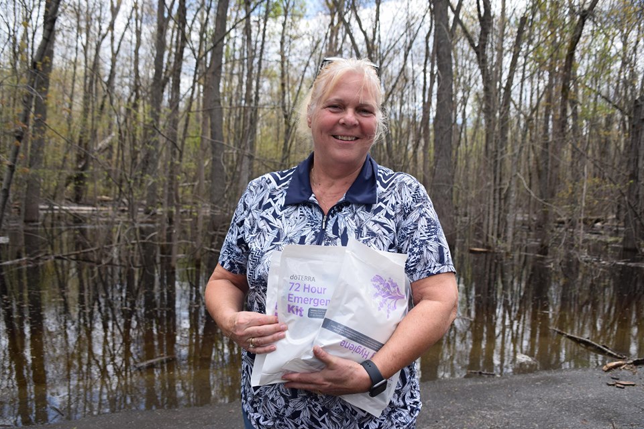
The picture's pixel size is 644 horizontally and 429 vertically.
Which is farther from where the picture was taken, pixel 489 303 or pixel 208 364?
pixel 489 303

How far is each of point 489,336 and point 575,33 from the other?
11.0 metres

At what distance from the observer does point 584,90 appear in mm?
16234

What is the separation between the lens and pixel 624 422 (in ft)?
13.7

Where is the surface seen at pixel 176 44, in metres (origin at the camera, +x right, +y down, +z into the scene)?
(-3.31, -3.87, 10.89)

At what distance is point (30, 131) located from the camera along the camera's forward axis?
9.14 m

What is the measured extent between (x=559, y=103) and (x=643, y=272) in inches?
269

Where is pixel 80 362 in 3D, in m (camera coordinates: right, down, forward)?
(-3.04, 1.85, 6.00)

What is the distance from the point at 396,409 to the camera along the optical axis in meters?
1.66

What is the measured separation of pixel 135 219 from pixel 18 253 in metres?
4.61

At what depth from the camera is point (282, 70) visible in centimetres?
1725

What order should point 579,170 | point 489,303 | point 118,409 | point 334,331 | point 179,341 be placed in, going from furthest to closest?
1. point 579,170
2. point 489,303
3. point 179,341
4. point 118,409
5. point 334,331

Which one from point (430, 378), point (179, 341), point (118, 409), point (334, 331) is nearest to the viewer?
point (334, 331)

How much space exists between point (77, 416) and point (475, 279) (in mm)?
9416

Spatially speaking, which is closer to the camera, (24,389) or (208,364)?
(24,389)

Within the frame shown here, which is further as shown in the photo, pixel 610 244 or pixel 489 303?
pixel 610 244

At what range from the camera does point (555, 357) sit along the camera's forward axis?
21.0ft

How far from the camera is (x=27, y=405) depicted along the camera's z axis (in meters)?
4.83

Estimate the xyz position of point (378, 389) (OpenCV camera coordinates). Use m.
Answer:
(0.18, 0.55, 1.51)

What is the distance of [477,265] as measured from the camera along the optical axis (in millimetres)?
13828

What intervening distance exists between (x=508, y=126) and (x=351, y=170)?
55.9 feet

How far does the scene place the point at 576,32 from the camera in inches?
557

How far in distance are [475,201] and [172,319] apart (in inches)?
596
